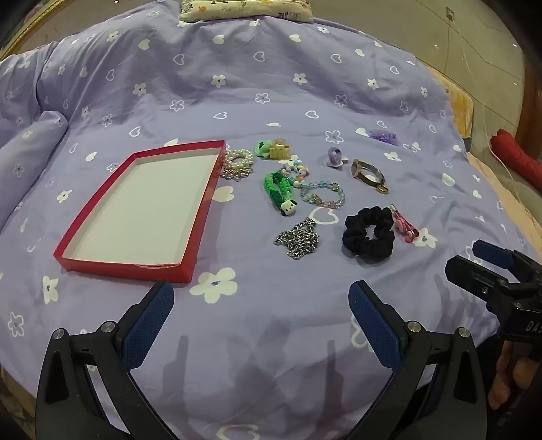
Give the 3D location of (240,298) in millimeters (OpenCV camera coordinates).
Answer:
(-17, 61, 160)

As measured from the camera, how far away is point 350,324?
14.3cm

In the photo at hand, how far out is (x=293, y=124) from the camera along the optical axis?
462mm

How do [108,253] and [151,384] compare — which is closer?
[151,384]

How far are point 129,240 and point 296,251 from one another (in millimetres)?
204

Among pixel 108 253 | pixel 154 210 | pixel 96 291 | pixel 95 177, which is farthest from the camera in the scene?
pixel 95 177

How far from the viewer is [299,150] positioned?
1.256 feet

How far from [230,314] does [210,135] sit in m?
0.40

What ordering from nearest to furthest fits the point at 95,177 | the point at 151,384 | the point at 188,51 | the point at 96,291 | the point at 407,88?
the point at 151,384
the point at 96,291
the point at 95,177
the point at 188,51
the point at 407,88

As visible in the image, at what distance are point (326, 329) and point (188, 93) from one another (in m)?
0.63

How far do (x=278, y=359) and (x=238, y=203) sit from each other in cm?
19.7

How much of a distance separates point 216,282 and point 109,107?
0.65 m

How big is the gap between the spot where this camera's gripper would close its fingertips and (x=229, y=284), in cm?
5.2

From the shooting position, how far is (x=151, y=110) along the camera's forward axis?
1.539ft

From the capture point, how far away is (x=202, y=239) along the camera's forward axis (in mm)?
225

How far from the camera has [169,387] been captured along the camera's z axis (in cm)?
10.6

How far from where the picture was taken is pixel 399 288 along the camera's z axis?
6.34 inches

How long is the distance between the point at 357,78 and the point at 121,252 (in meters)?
0.74

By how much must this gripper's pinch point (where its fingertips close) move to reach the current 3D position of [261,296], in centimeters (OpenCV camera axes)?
(0.0, 2.5, 3.3)

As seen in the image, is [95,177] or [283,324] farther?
[95,177]

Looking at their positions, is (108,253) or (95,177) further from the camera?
(95,177)

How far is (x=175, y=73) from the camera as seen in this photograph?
452 millimetres

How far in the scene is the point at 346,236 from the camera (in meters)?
0.20

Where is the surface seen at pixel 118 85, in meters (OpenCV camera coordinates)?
(-0.435, -0.419, 0.417)

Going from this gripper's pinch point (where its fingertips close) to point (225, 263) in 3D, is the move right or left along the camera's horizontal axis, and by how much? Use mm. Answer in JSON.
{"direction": "left", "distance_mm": 35}

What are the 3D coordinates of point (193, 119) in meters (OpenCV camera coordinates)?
(-0.176, -0.269, 0.476)

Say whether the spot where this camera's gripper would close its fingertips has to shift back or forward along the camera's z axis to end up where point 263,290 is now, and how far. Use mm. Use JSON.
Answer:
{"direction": "forward", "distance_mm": 38}
